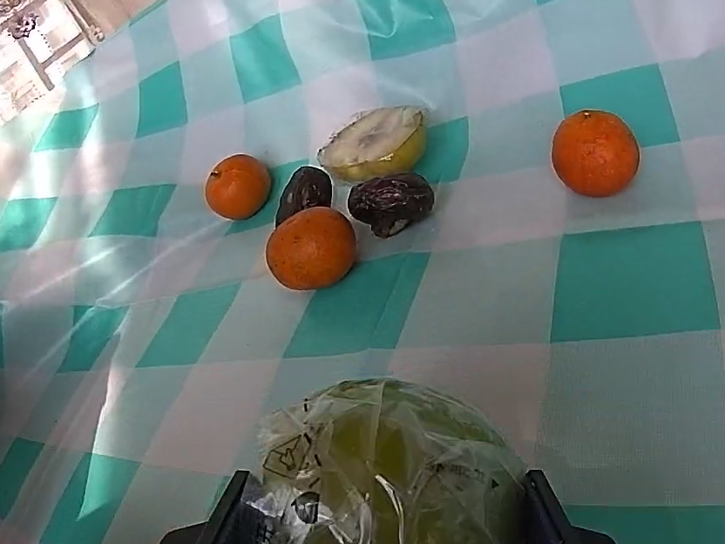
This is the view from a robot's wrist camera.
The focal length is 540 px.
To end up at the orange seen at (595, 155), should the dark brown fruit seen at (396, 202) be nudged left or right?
Right
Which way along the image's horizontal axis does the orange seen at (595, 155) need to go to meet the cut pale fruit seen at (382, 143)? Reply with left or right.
Left
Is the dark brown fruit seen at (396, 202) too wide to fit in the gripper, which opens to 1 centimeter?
Yes
